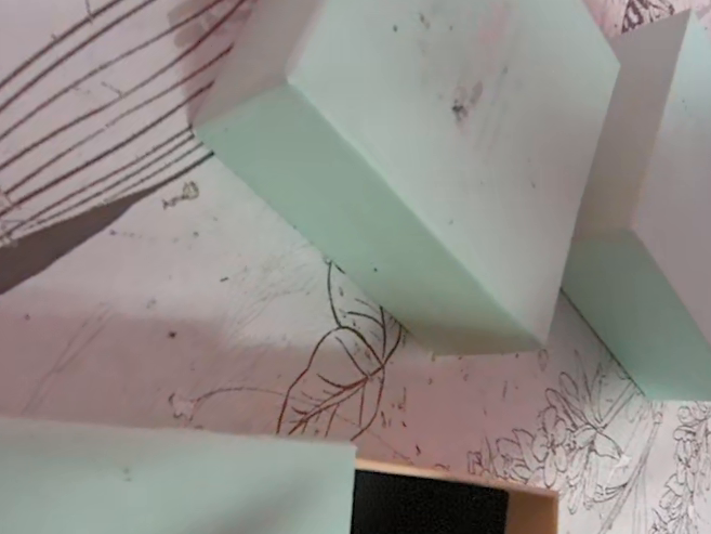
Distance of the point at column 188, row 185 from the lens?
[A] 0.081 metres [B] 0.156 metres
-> [B] 0.156 metres
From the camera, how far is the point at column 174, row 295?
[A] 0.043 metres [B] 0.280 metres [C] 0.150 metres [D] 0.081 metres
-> [C] 0.150 metres
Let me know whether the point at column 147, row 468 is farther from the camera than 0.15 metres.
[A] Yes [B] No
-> [B] No
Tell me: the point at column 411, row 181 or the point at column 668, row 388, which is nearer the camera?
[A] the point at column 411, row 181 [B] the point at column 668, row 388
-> [A] the point at column 411, row 181
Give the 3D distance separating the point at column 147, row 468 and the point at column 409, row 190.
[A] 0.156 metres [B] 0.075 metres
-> [B] 0.075 metres
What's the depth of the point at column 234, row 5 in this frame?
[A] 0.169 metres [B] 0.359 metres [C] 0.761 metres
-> [A] 0.169 metres
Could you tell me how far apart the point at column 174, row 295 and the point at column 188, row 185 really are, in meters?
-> 0.022 metres
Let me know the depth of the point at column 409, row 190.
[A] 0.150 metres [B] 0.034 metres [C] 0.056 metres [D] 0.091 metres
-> [A] 0.150 metres
